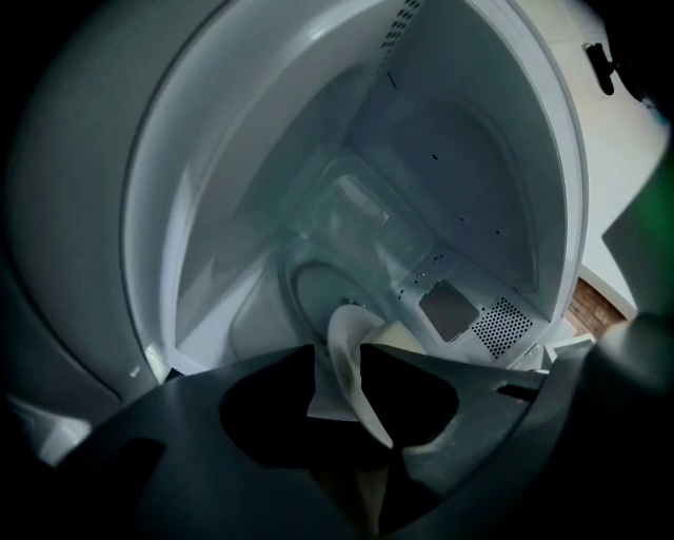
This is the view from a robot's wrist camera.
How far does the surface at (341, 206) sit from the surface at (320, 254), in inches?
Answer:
The distance is about 4.0in.
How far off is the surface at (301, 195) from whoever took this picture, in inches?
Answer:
The depth is 9.9in.
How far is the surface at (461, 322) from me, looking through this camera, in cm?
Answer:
It's 19.8cm away.
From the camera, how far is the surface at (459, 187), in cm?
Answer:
Its depth is about 14.4cm.
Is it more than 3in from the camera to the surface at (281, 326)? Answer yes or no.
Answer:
yes
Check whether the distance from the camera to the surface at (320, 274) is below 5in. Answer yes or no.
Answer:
no
